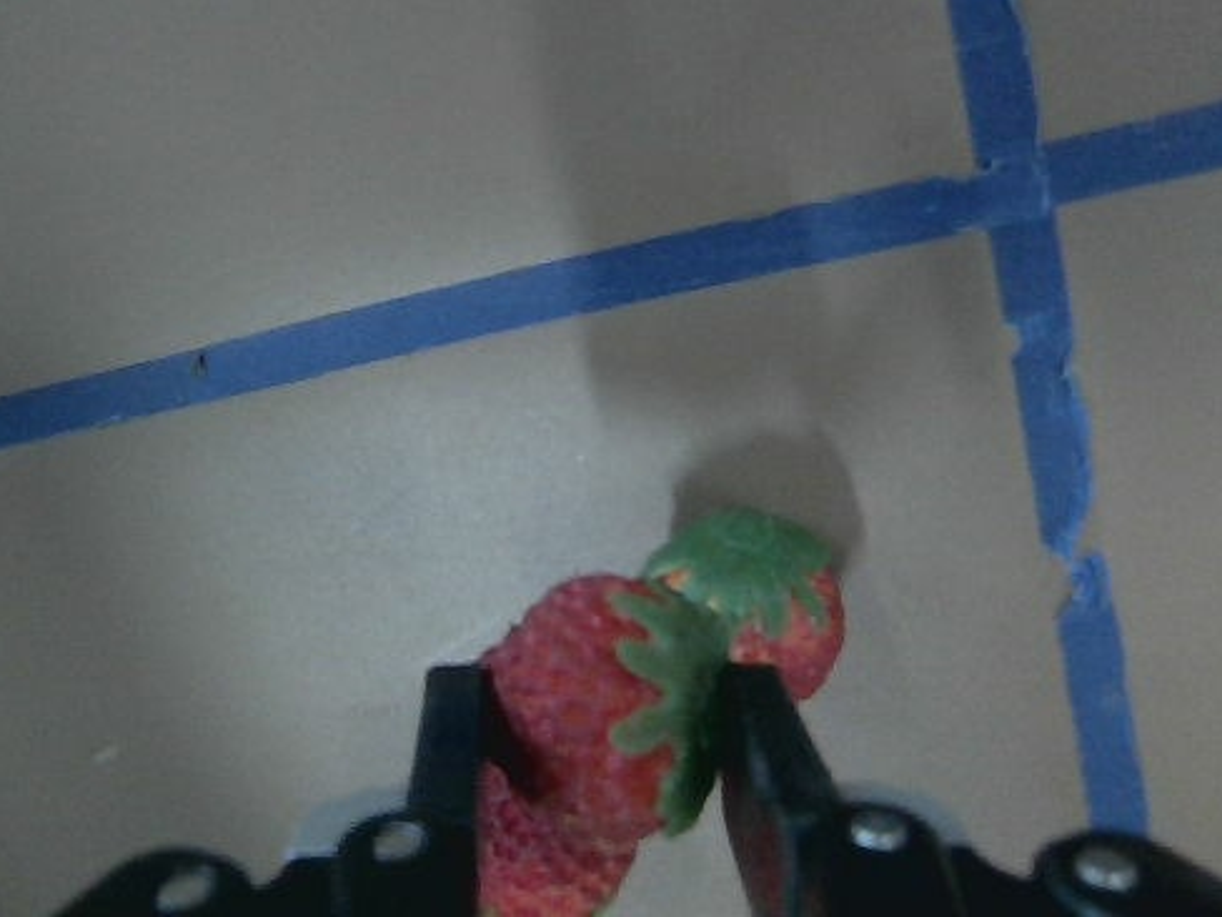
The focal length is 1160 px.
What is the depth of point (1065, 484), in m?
0.187
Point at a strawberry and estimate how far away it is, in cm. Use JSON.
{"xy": [747, 564], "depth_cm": 18.0}
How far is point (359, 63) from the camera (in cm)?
18.6
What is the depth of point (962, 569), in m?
0.194
